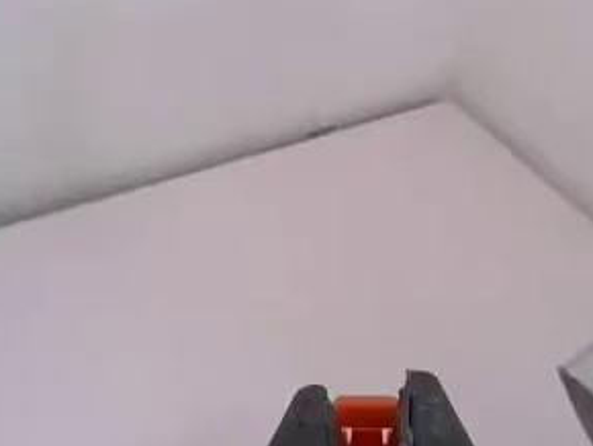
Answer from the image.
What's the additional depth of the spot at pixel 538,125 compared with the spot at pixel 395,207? My estimate is 139 mm.
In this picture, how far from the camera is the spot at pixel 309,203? Its depth is about 738 mm.
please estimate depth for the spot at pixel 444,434 Estimated at 78 mm.
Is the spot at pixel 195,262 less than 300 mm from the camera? No
